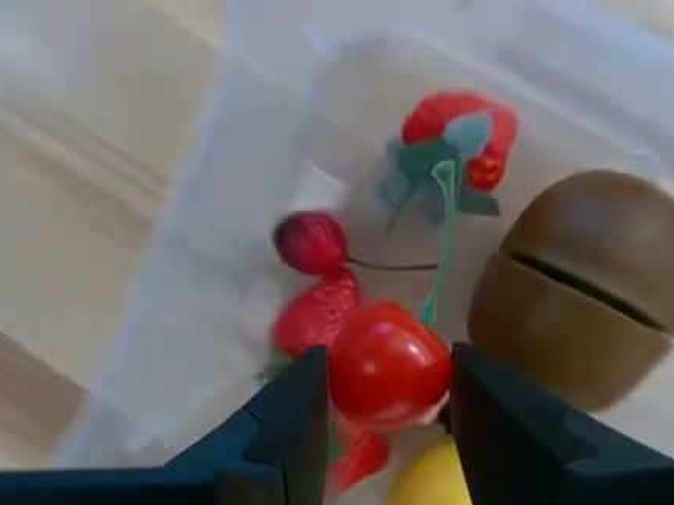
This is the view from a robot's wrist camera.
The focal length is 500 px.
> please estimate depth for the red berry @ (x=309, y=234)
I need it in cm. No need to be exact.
16 centimetres
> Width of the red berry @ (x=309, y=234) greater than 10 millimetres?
Yes
